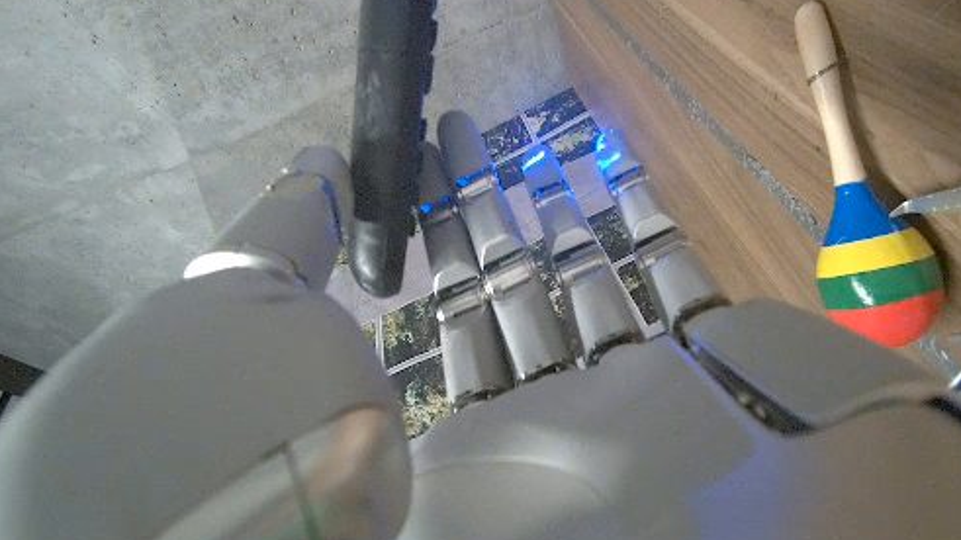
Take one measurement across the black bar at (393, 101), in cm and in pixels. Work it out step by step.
Real span ≈ 1.8 cm
Edges: (354, 98), (420, 104)
Apparent span = sqrt((420 - 354)^2 + (104 - 98)^2) = 66 px
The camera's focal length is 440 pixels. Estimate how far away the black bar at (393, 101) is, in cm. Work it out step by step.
Distance = focal length * real span / apparent span = 440 * 1.8 / 66 = 12.0 cm
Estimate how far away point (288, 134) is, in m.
0.905
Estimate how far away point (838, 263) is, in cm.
24.3
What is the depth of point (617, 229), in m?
0.730
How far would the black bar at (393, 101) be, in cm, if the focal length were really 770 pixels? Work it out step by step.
Distance = focal length * real span / apparent span = 770 * 1.8 / 66 = 21.0 cm
